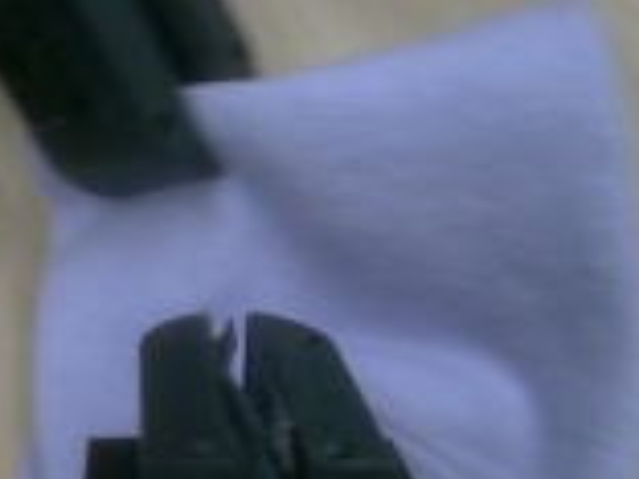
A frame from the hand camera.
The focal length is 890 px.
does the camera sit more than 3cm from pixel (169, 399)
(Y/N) Y
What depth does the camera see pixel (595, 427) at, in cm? 13.2
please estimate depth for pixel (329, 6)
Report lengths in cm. 18.7
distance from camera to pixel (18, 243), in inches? 6.0
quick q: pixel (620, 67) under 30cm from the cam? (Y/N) Y
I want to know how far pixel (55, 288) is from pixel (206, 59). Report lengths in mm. 46
